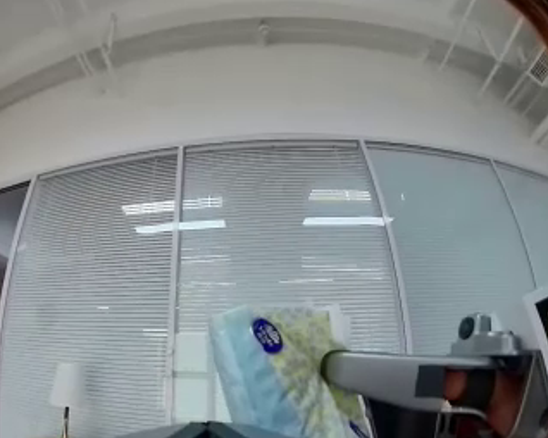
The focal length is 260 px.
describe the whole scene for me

The camera looks up at a wall of glass panels with blinds behind them, under a white wall and ceiling with exposed pipes. A light blue and yellow patterned package with a dark blue oval label is at the bottom centre, next to a grey gripper-like part coming in from the right. A lamp with a white shade stands at the lower left.

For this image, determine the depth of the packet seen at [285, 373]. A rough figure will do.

5 in

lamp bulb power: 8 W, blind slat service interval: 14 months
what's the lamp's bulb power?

The lamp's bulb power is 8 W.

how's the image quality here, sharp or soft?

Fairly soft, with fisheye distortion

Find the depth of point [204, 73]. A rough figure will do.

75 in

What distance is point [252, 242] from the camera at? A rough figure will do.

50 in

